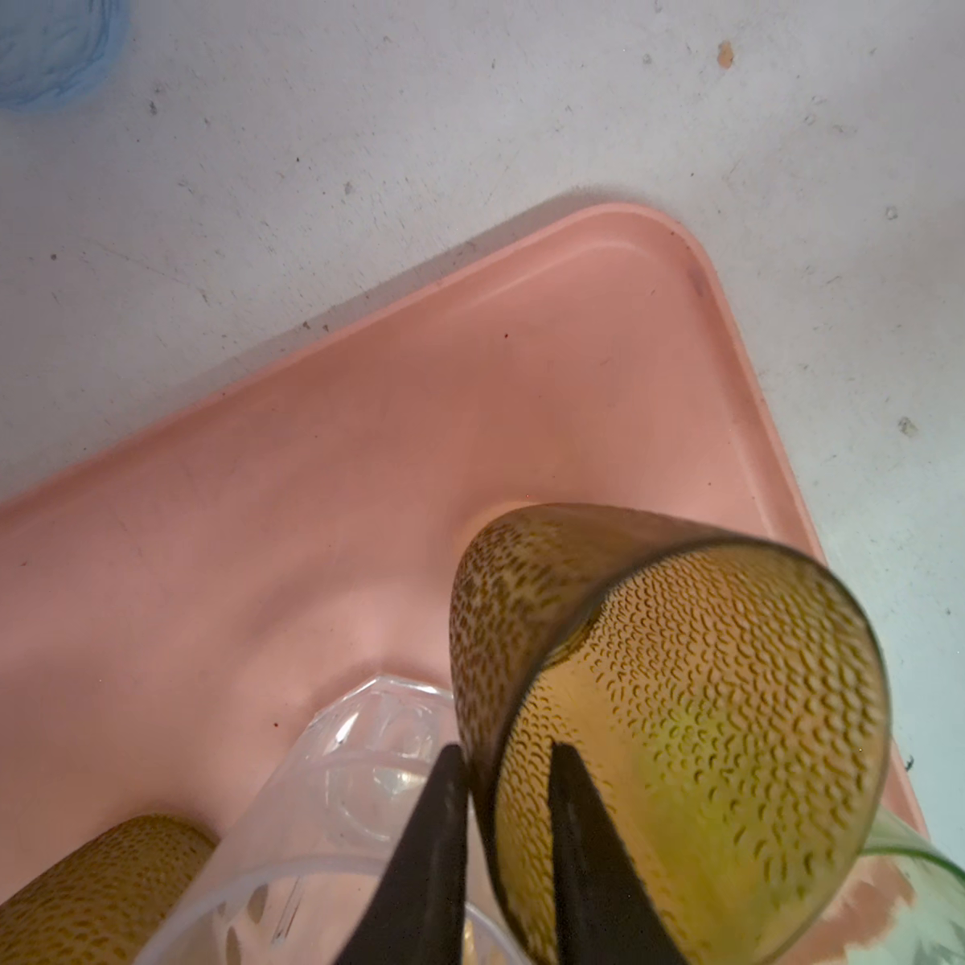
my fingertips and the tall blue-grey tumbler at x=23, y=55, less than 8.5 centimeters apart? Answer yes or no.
no
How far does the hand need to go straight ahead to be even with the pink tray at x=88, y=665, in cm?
approx. 7.4 centimeters
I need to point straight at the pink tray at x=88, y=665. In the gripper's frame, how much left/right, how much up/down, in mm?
left by 138 millimeters / down by 46 millimeters
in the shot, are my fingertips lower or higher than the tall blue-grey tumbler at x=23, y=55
lower
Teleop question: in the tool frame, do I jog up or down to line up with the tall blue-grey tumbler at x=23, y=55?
up
